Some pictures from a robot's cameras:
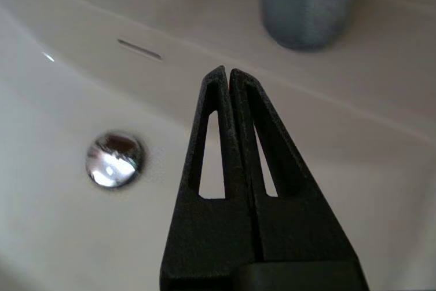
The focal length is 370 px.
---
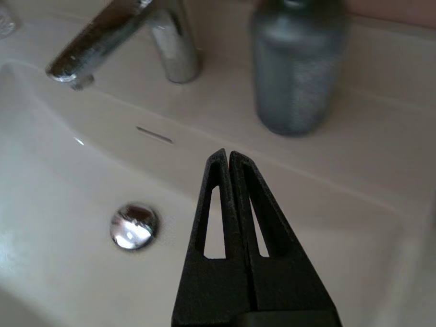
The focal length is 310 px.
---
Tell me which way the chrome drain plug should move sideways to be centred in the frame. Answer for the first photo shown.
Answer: Right
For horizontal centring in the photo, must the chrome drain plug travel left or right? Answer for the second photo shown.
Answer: Right
